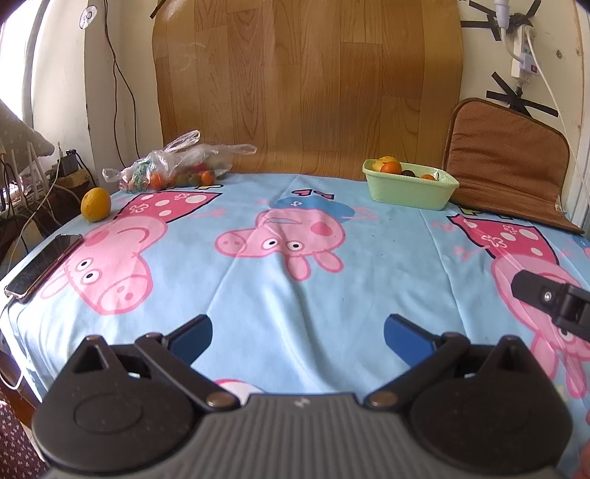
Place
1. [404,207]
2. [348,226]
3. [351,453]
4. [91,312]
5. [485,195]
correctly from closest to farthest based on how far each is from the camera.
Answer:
1. [351,453]
2. [91,312]
3. [348,226]
4. [404,207]
5. [485,195]

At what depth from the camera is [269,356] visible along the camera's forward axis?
0.20 m

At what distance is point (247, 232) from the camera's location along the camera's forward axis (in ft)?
1.17

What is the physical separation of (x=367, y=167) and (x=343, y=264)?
287 mm

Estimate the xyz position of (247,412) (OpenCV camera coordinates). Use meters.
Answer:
(-0.012, 0.035, 0.052)

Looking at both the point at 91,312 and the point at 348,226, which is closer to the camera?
the point at 91,312

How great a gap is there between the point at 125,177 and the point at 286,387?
0.58 meters

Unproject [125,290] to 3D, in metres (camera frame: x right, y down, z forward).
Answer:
(-0.192, 0.039, 0.253)

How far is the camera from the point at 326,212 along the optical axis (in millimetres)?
405

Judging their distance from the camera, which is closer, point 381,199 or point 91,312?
point 91,312

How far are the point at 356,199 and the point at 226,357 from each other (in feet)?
1.16

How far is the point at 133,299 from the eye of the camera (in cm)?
24.2

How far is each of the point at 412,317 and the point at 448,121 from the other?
20.04 inches

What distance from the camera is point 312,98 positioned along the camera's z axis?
543 mm

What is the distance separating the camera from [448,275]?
0.891 ft

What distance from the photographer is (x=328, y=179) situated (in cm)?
56.8

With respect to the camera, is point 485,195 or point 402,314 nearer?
point 402,314

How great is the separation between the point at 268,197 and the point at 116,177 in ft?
1.27

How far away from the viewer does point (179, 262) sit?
296 mm

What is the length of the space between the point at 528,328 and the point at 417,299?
0.13m

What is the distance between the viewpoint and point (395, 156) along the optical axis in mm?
587

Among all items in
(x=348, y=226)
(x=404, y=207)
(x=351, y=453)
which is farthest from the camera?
(x=404, y=207)

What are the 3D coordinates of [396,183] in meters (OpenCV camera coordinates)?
(0.154, -0.115, 0.420)
